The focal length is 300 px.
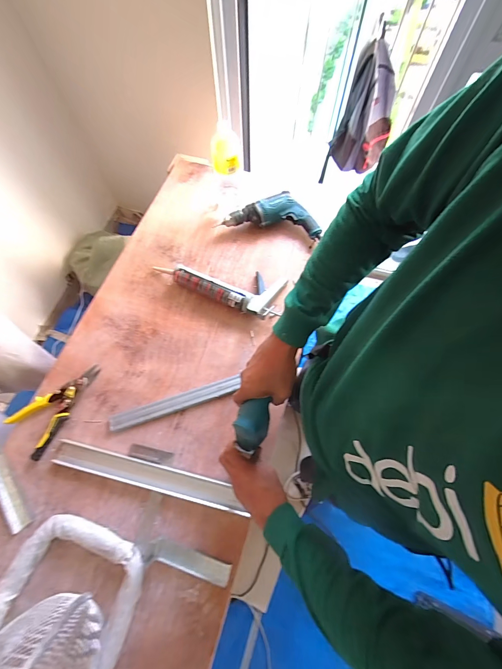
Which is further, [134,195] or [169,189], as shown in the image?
[134,195]

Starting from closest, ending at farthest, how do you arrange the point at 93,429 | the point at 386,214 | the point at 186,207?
1. the point at 386,214
2. the point at 93,429
3. the point at 186,207

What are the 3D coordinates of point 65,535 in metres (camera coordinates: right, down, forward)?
(-0.375, 0.406, 0.610)

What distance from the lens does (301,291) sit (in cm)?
44.5

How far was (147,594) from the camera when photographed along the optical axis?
604 mm

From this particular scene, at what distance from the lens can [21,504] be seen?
0.657m

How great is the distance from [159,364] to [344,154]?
1.388 metres

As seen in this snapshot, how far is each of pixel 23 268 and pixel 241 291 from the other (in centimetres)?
115.9

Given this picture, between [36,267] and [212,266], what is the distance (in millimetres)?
1030

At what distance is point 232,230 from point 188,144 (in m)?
0.876

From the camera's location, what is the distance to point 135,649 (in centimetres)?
56.3

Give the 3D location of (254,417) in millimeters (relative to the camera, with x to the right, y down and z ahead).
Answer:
(7, 137, 495)

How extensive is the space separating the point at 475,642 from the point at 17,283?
1.732 metres

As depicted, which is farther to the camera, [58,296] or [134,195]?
[134,195]

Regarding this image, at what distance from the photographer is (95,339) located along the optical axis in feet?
2.661

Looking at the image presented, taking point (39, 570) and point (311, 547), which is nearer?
point (311, 547)

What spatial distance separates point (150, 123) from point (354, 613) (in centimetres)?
172.8

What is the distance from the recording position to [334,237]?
40.2cm

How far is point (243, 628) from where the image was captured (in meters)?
1.106

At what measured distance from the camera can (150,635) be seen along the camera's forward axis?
57.5 centimetres

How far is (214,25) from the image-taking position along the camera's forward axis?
35.03 inches

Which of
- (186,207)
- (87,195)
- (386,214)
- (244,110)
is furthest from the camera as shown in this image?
(87,195)

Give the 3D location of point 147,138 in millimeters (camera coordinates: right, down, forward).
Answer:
(-495, -934, 1437)
